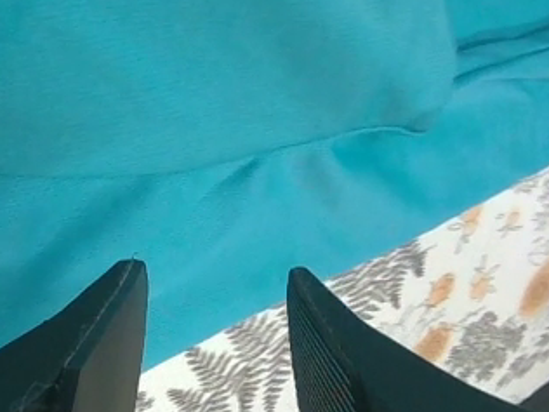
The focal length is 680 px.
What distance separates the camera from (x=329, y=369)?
91 mm

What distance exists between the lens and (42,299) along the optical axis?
0.598 ft

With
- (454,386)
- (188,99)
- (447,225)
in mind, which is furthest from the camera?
(447,225)

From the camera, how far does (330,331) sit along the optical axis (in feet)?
0.34

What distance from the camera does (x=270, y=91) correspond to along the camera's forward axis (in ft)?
0.64

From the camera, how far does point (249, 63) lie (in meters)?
0.18

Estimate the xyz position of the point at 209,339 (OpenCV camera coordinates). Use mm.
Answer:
(-25, 50, 255)

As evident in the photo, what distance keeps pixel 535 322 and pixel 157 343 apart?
0.32 metres

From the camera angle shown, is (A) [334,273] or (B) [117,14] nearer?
(B) [117,14]

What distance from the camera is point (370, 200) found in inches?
10.08

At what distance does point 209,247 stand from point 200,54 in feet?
0.21

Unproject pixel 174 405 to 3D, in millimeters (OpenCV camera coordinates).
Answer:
(-38, 76, 259)

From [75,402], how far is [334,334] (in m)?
0.04

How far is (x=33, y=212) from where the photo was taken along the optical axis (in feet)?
0.56

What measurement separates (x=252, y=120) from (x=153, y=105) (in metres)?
0.03

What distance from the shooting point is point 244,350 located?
0.27 meters

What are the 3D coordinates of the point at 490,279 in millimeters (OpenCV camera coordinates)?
(118, 40, 386)

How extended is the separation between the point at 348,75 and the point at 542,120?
163 millimetres

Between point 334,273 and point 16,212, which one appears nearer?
point 16,212

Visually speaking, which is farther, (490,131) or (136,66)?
(490,131)

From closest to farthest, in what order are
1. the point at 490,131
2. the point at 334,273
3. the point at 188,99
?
the point at 188,99
the point at 334,273
the point at 490,131

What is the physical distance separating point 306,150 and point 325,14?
0.05 metres

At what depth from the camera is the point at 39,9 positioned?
144 millimetres
